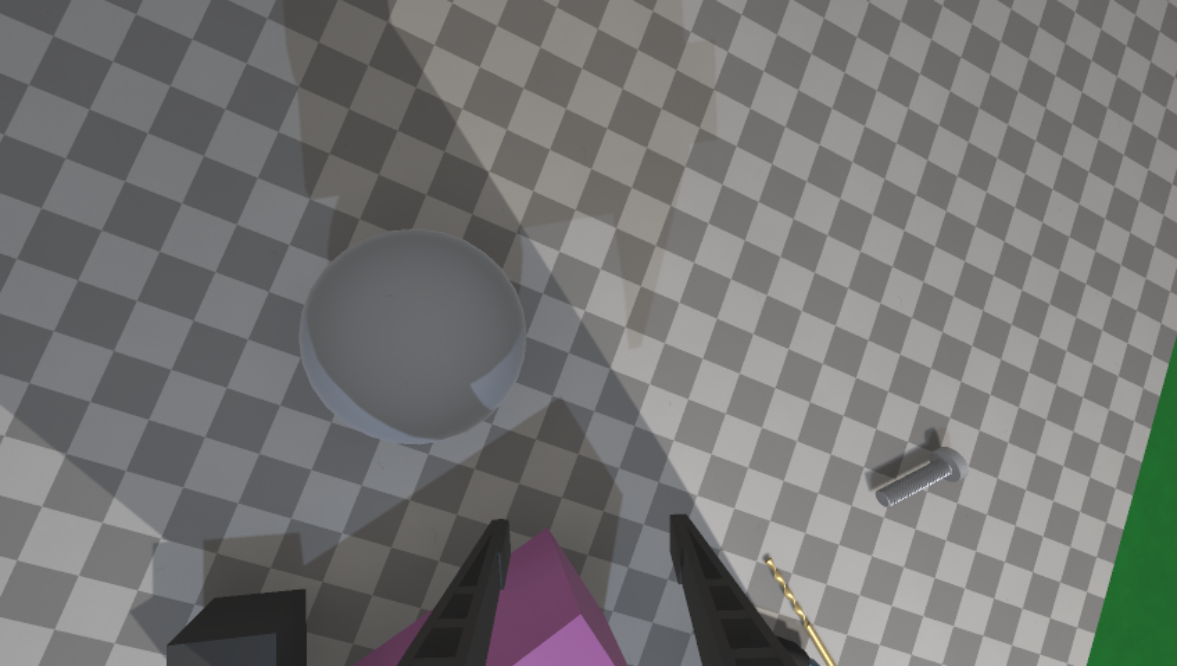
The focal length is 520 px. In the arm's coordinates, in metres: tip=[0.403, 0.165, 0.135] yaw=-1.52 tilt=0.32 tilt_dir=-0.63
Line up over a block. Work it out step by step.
Block: pixel (244, 632)
Where the gripper would land: (554, 474)
Offset right in the picture ≈ -0.100 m
Offset up in the picture ≈ -0.033 m
Picture right, in the arm's axes = (cos(yaw), sin(yaw)) = (cos(-1.52), sin(-1.52)) = (0.051, -0.999)
Picture up, in the arm's axes = (-sin(yaw), cos(yaw)) = (0.999, 0.051)
Move = offset right × picture right + offset up × picture up = -0.100 × (0.051, -0.999) + (-0.033) × (0.999, 0.051) = (-0.038, 0.098) m
Goal = tip + move = (0.403, 0.165) + (-0.038, 0.098) = (0.365, 0.263) m
Distance to move = √((-0.038)² + 0.098²) = 0.105 m
Lined up to begin with (within 0.02 m)? 0.105 ≥ 0.02, so no
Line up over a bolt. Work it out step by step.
Bolt: pixel (926, 475)
Where the gripper would land: (554, 474)
Offset right in the picture ≈ 0.165 m
Offset up in the picture ≈ -0.011 m
Picture right, in the arm's axes = (cos(yaw), sin(yaw)) = (cos(-1.52), sin(-1.52)) = (0.051, -0.999)
Picture up, in the arm's axes = (-sin(yaw), cos(yaw)) = (0.999, 0.051)
Move = offset right × picture right + offset up × picture up = 0.165 × (0.051, -0.999) + (-0.011) × (0.999, 0.051) = (-0.003, -0.165) m
Goal = tip + move = (0.403, 0.165) + (-0.003, -0.165) = (0.400, 0.000) m
Distance to move = √((-0.003)² + (-0.165)²) = 0.165 m
Lined up to begin with (within 0.02 m)? 0.165 ≥ 0.02, so no
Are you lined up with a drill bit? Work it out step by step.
Drill bit: pixel (801, 615)
Where the gripper would land: (554, 474)
Offset right in the picture ≈ 0.106 m
Offset up in the picture ≈ -0.068 m
Picture right, in the arm's axes = (cos(yaw), sin(yaw)) = (cos(-1.52), sin(-1.52)) = (0.051, -0.999)
Picture up, in the arm's axes = (-sin(yaw), cos(yaw)) = (0.999, 0.051)
Move = offset right × picture right + offset up × picture up = 0.106 × (0.051, -0.999) + (-0.068) × (0.999, 0.051) = (-0.063, -0.109) m
Goal = tip + move = (0.403, 0.165) + (-0.063, -0.109) = (0.340, 0.056) m
Distance to move = √((-0.063)² + (-0.109)²) = 0.126 m
Lined up (within 0.02 m)? 0.126 ≥ 0.02, so no
